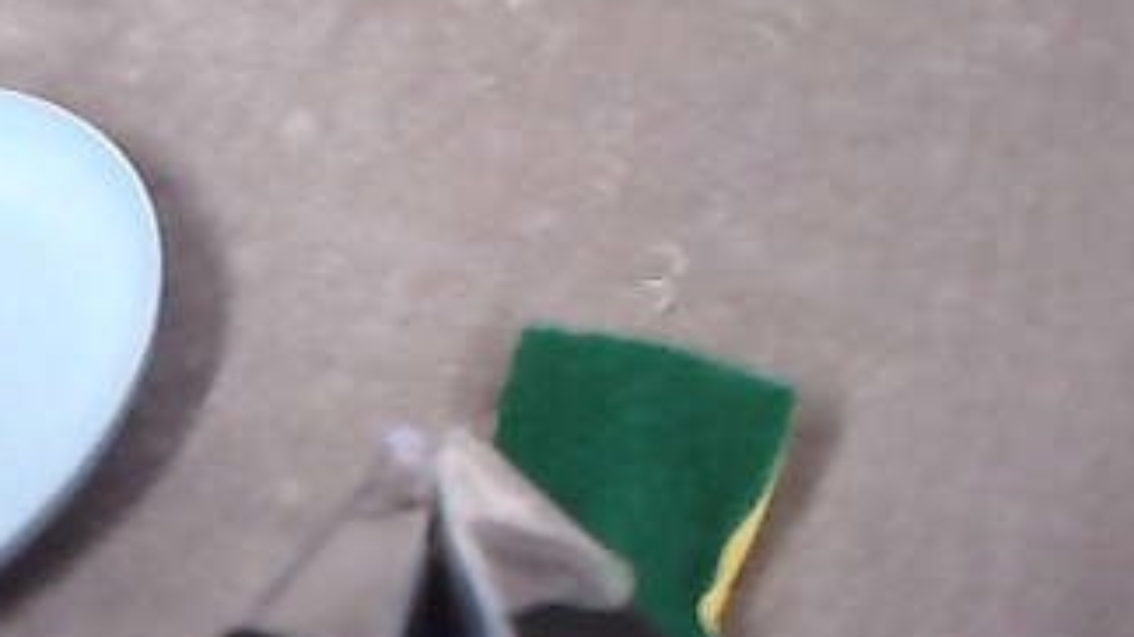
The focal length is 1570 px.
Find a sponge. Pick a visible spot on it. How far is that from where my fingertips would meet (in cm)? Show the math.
Where the fingertips would meet: pixel (436, 485), depth ≈ 13.4 cm
Sponge: pixel (649, 442), depth ≈ 35.3 cm
Ahead = object depth - fingertip depth = 35.3 - 13.4 = 21.9 cm
Right of the fingertips ≈ 4.7 cm
Down from the fingertips ≈ 3.3 cm
Total distance = sqrt(ahead^2 + right^2 + down^2) = sqrt(21.9^2 + 4.7^2 + 3.3^2) = 22.6 cm
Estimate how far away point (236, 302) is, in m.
0.446
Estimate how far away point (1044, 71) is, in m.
0.457
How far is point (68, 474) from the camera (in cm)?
38.3
